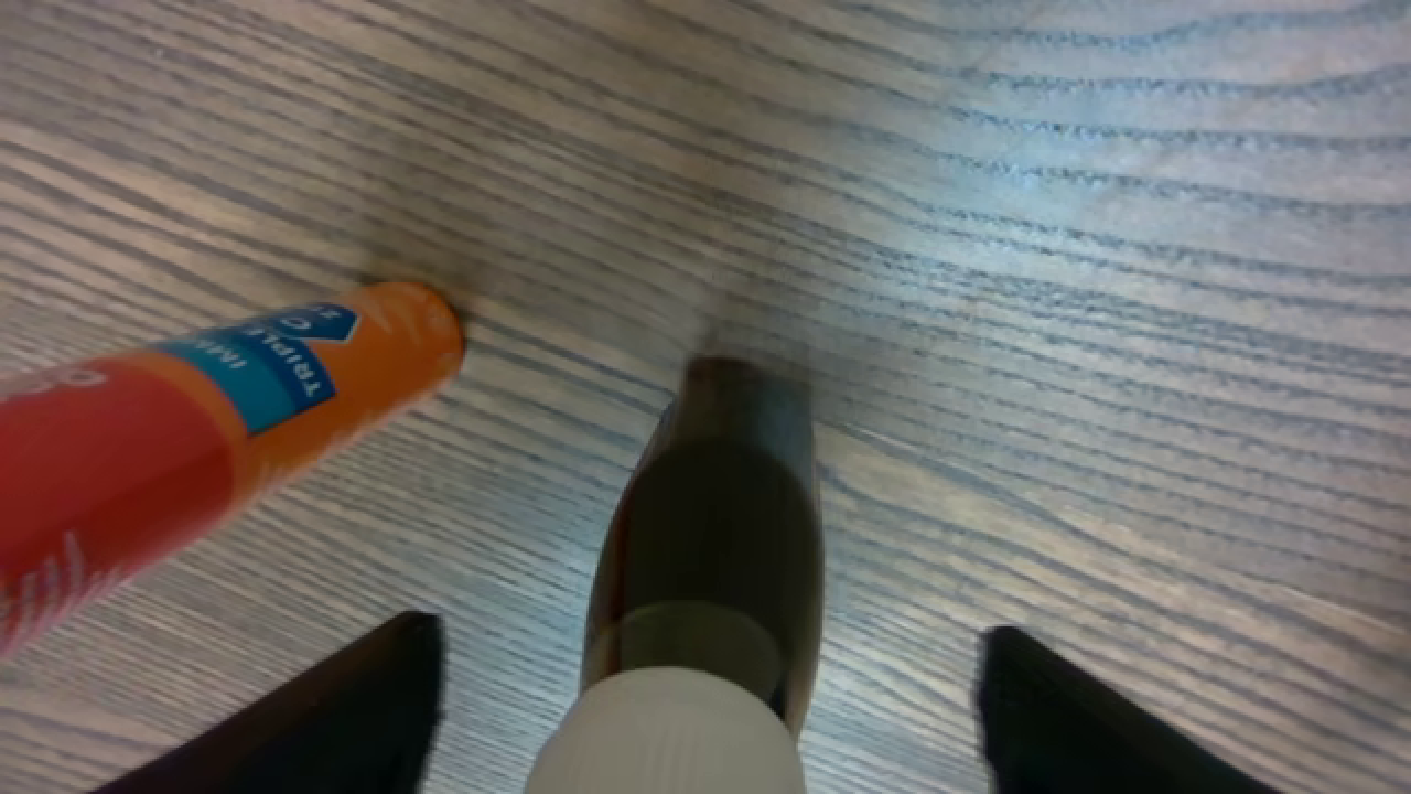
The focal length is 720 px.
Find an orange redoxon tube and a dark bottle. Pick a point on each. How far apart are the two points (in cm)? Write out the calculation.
Orange redoxon tube: pixel (159, 431), depth ≈ 8.9 cm
Dark bottle: pixel (708, 585), depth ≈ 8.8 cm
Gap across the image ≈ 7.1 cm
Depth gap = 8.9 - 8.8 = 0.1 cm
Distance = √(gap across the image² + depth gap²) = √(7.1² + 0.1²) = 7.1 cm
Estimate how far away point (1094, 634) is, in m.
0.168
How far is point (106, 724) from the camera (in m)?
0.211
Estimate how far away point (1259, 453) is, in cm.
15.2
